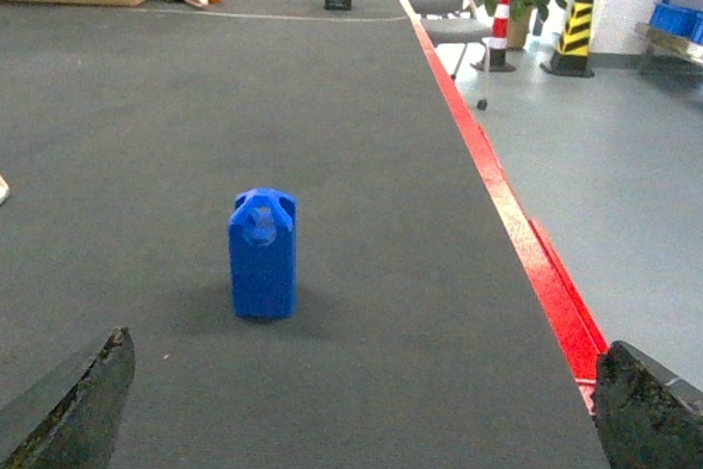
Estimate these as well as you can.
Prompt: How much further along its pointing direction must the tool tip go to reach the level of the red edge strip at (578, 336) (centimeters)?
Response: Approx. 24.7 cm

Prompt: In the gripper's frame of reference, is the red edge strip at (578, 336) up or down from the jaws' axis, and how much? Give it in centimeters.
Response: Down 21.5 cm

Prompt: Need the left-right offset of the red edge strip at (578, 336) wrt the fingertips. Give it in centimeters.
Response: Right 18.7 cm

